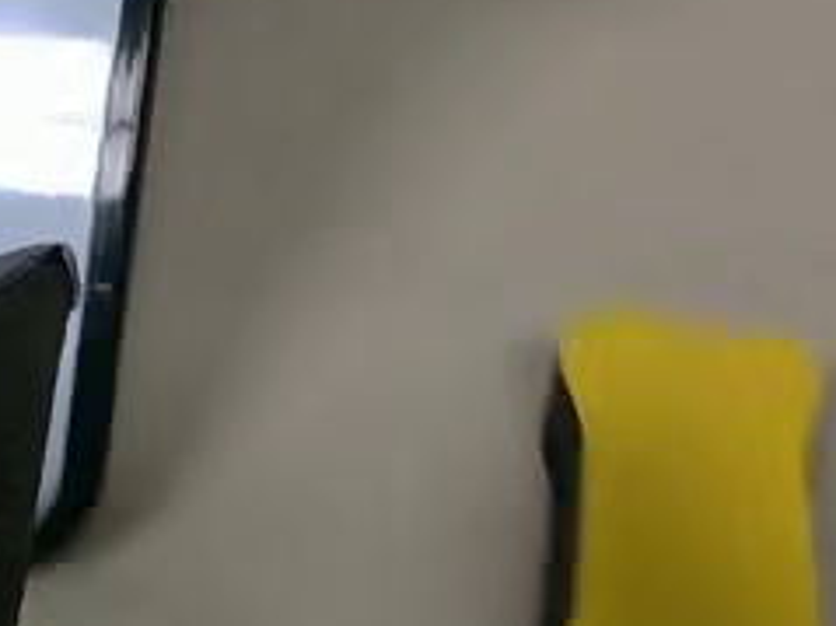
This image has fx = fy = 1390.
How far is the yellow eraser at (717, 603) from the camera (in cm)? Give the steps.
Actual size: about 3.5 cm
Edge pixels: (547, 586), (818, 614)
Apparent size = sqrt((818 - 547)^2 + (614 - 586)^2) = 272 px
Depth = focal length * actual size / apparent size = 1390 * 3.5 / 272 = 17.9 cm
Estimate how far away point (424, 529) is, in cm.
20.1
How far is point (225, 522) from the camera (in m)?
0.198
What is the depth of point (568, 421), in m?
0.198
